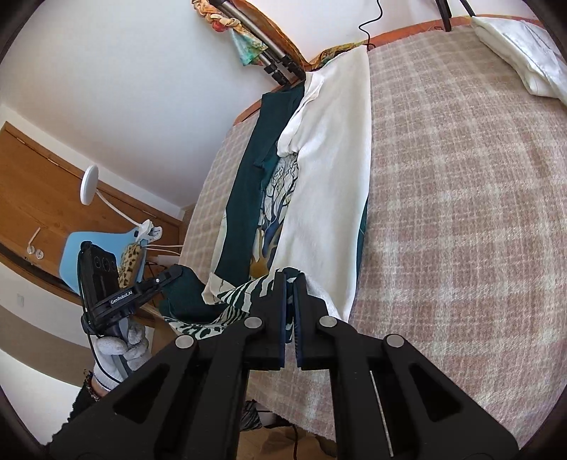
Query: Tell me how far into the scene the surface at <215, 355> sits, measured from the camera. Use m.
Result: 0.060 m
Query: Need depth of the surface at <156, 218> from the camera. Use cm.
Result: 148.1 cm
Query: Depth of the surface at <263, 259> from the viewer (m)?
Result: 0.255 m
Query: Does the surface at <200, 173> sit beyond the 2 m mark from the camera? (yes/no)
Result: no
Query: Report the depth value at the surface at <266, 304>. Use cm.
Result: 9.1 cm
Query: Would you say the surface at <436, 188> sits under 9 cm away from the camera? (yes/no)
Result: no
